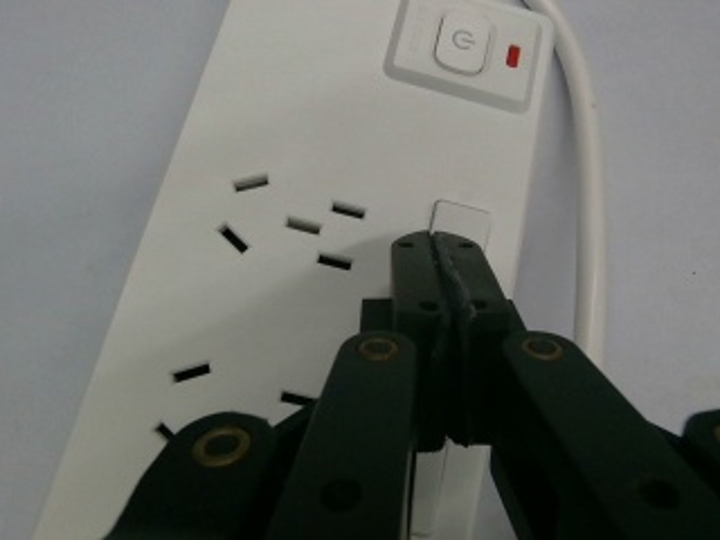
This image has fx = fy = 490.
Does the gap between the lens and the small raised white rectangle at (460, 223) exceed 6.9 cm? Yes.
How far off is the small red indicator at (514, 52) from whoever took this picture? [centimeters] Approximately 12.4 cm.
Distance of the small raised white rectangle at (460, 223) relative to the spot at pixel (451, 127)? [centimeters] Approximately 2.5 cm.
